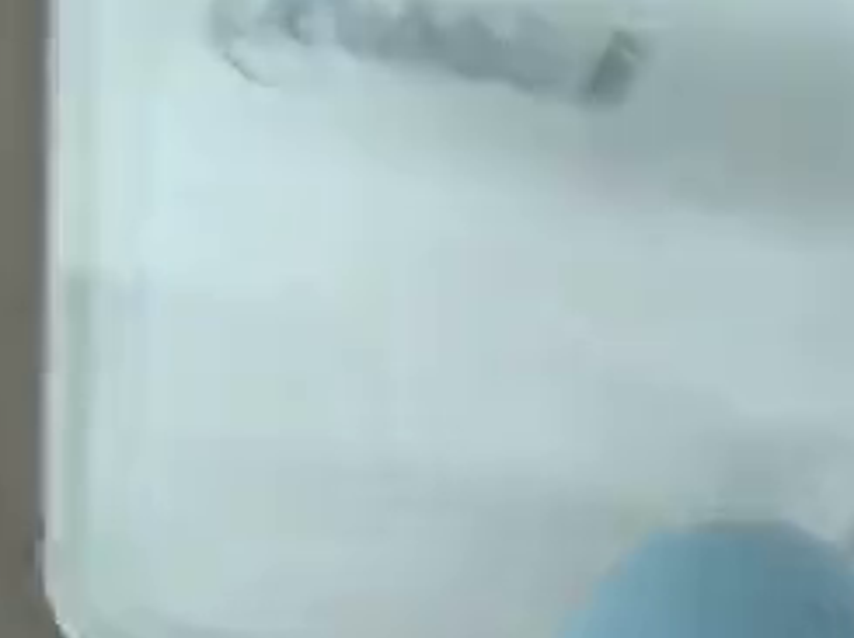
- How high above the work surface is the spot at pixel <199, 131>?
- Measured up from the work surface, the spot at pixel <199, 131> is at 0.0 centimetres.
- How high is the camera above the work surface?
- The lens's height over the work surface is 28.9 centimetres.
